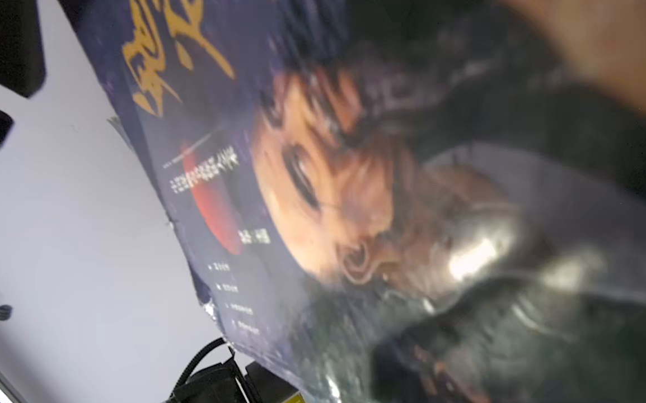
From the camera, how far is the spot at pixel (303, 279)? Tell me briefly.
Looks like 99 mm.
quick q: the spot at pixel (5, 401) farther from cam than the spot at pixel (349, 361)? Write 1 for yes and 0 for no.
1
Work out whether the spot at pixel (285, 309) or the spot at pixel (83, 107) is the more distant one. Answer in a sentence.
I think the spot at pixel (83, 107).
